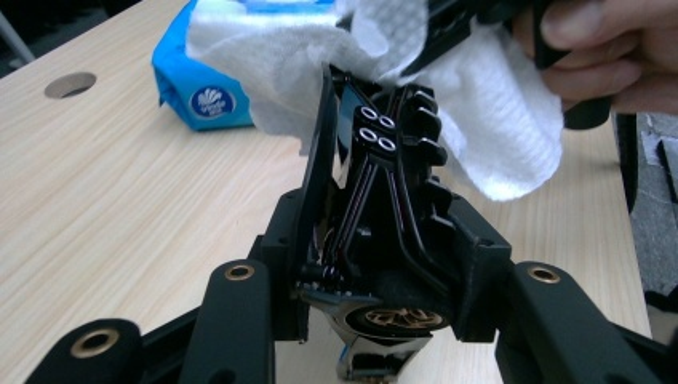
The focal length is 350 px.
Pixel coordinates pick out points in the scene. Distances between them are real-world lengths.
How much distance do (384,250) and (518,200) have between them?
0.675 feet

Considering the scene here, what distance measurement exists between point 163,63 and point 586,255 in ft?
1.065

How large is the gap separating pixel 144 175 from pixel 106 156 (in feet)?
0.154

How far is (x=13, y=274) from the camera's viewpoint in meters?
0.221

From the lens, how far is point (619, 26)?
0.360ft

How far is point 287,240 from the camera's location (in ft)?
0.255

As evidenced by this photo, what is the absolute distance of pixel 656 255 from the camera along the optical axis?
2.994ft

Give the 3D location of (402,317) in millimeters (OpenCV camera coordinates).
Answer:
(15, 30, 82)

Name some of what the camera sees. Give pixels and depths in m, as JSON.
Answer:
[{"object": "wipe", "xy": [494, 127], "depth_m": 0.122}]

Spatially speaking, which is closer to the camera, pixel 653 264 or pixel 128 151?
pixel 128 151

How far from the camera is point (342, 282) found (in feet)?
0.256

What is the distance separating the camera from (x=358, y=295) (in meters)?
0.077

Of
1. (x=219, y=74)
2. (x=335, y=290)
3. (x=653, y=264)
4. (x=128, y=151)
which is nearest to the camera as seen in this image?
(x=335, y=290)

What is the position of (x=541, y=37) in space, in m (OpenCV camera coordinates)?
(0.068, -0.052, 0.115)

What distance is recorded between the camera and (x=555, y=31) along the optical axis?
109 millimetres

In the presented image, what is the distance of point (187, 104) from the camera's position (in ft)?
0.917

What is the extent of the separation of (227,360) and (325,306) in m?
0.032

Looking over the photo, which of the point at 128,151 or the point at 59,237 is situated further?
the point at 128,151
